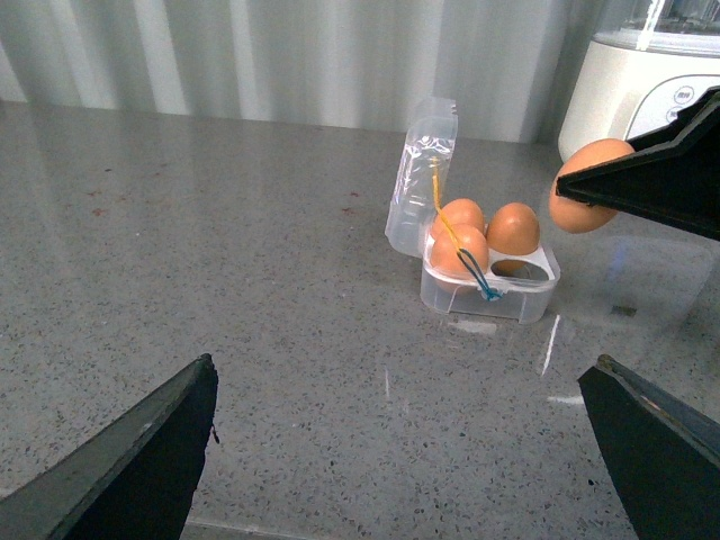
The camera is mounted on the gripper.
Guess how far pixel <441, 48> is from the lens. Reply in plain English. As far as I can tell, pixel <441, 48> is 70 cm from the camera.
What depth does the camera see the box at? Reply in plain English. The camera is separated from the box by 31 cm.
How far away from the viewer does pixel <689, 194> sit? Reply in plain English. The estimated depth of pixel <689, 194> from the camera is 21 cm.
